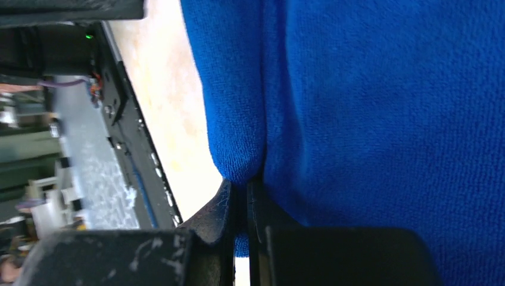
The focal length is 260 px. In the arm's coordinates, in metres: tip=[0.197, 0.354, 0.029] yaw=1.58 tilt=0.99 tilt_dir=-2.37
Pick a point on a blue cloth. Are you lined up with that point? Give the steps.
Blue cloth: pixel (355, 86)
Where the gripper would land, going straight down: (247, 179)
Offset right in the picture ≈ 0.057 m
Offset up in the picture ≈ 0.053 m
Picture right, in the arm's axes = (cos(yaw), sin(yaw)) = (cos(1.58), sin(1.58)) = (-0.009, 1.000)
Picture up, in the arm's axes = (-sin(yaw), cos(yaw)) = (-1.000, -0.009)
Move = offset right × picture right + offset up × picture up = 0.057 × (-0.009, 1.000) + 0.053 × (-1.000, -0.009) = (-0.054, 0.057) m
Goal = tip + move = (0.197, 0.354) + (-0.054, 0.057) = (0.143, 0.411) m
Length of the move = √((-0.054)² + 0.057²) = 0.079 m
Lined up (within 0.02 m)? 0.079 ≥ 0.02, so no
